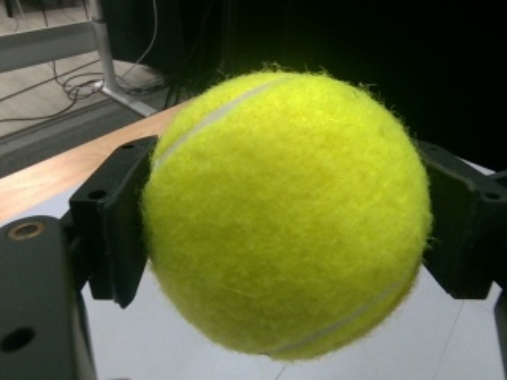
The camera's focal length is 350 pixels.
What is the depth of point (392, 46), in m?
1.07
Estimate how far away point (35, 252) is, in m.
0.07
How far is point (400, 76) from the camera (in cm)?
107.8
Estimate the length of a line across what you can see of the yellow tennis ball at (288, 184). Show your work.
True size ≈ 6.8 cm
Opposite edges: (273, 358), (299, 73)
Size in the image = sqrt((299 - 273)^2 + (358 - 73)^2) = 286 px
